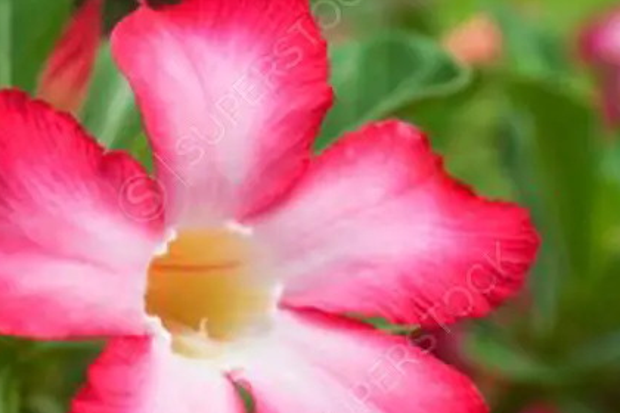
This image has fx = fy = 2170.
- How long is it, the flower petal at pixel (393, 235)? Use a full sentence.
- A ruler laid along the flower petal at pixel (393, 235) would read about 3 cm.
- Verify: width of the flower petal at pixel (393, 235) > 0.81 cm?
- Yep.
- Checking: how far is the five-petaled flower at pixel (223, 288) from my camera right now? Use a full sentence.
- The five-petaled flower at pixel (223, 288) is at a depth of 22 cm.
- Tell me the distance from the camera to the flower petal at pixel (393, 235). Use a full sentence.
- Seen from the camera, the flower petal at pixel (393, 235) lies at a depth of 22 cm.
